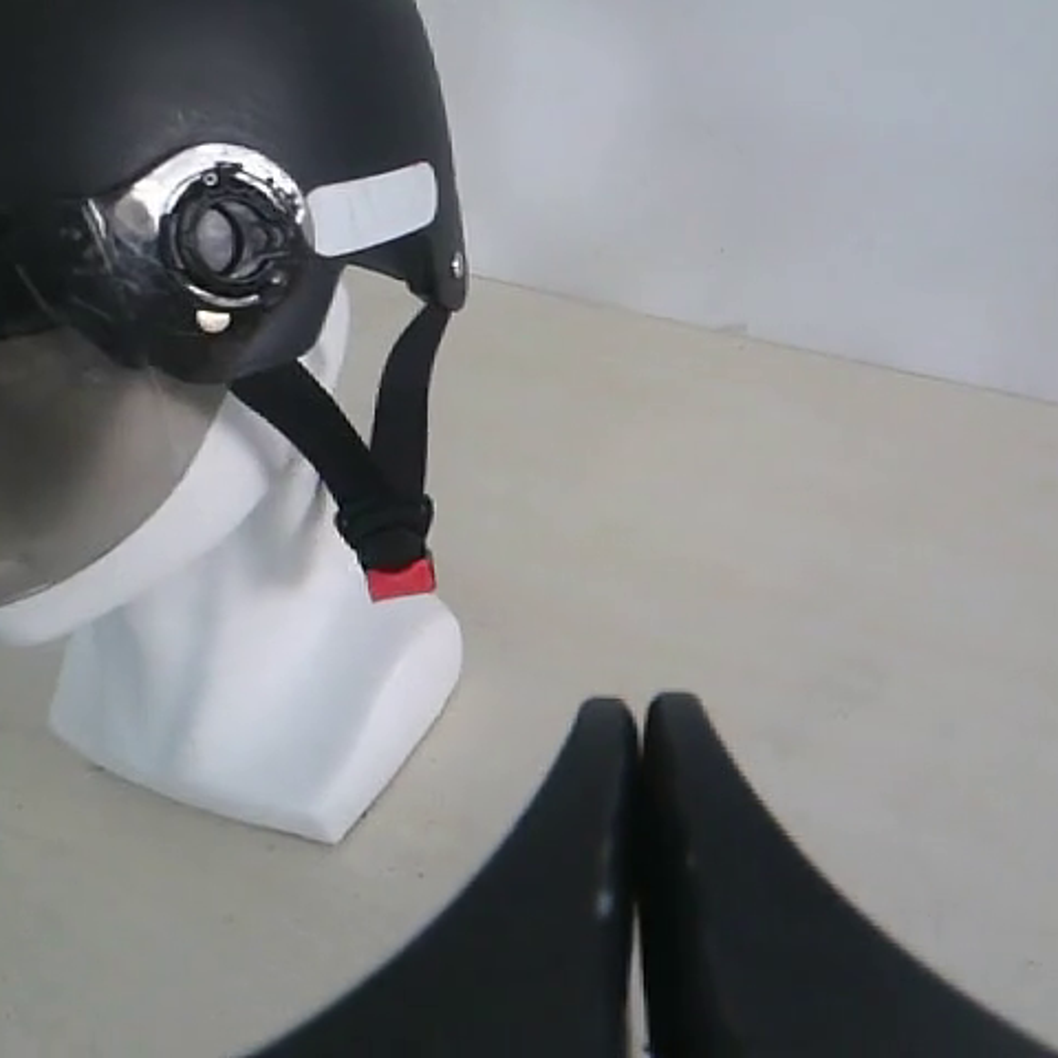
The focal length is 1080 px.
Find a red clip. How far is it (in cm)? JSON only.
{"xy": [402, 580], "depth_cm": 38.6}
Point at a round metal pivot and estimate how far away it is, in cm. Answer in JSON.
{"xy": [214, 232], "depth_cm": 28.3}
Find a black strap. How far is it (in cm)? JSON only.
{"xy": [397, 430], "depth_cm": 37.4}
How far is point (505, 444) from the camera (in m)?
0.73
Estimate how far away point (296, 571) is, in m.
0.44
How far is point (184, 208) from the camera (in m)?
0.28
